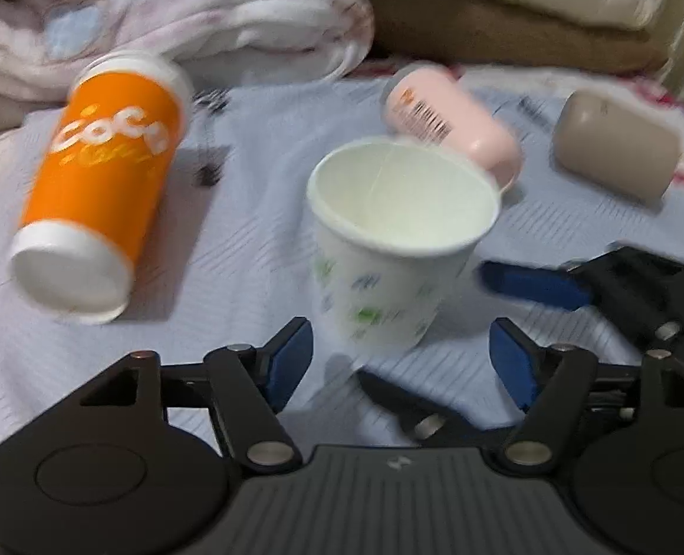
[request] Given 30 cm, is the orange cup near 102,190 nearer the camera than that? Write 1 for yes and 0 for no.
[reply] 1
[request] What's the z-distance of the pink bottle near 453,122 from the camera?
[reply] around 26.1 cm
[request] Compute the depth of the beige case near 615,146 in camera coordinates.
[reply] around 29.0 cm
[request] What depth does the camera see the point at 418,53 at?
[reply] around 50.5 cm
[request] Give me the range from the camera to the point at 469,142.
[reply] around 25.3 cm
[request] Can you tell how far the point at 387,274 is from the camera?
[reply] around 15.0 cm
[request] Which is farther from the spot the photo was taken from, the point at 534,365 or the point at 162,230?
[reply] the point at 162,230
